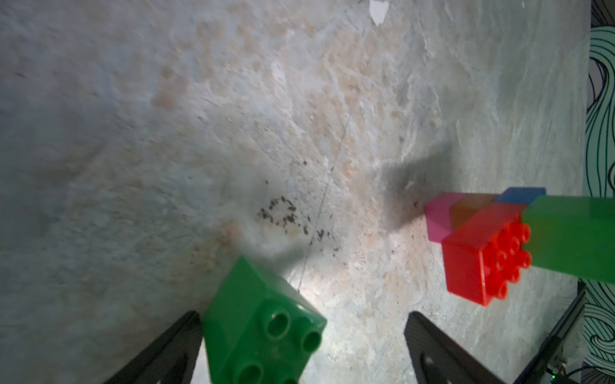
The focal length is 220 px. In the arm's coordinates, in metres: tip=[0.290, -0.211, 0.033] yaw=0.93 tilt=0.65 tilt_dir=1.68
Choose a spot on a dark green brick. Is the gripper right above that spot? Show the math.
Dark green brick: pixel (259, 332)
Going straight down, the gripper lands at: (303, 317)
Gap right in the image: about -0.023 m
Gap up in the image: about 0.007 m, after correcting for the viewing angle (in raw pixels, the point is below the landing spot)
Image right, in the arm's axes = (cos(yaw), sin(yaw)) = (cos(0.93), sin(0.93)) = (0.598, 0.802)
Image up, in the arm's axes = (-sin(yaw), cos(yaw)) = (-0.802, 0.598)
Move = gap right * image right + gap up * image up = -0.023 * (0.598, 0.802) + 0.007 * (-0.802, 0.598) = (-0.019, -0.014) m
Target = tip + move = (0.290, -0.211) + (-0.019, -0.014) = (0.271, -0.225) m
Distance to move = sqrt((-0.019)^2 + (-0.014)^2) = 0.024 m
Lined up (within 0.02 m)? 0.024 >= 0.02, so no
